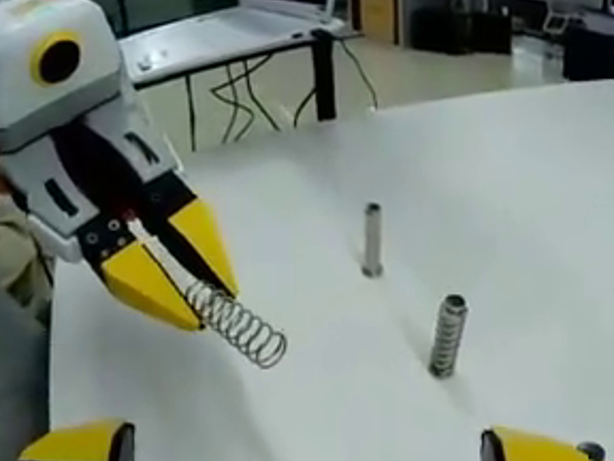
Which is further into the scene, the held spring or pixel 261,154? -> Pixel 261,154
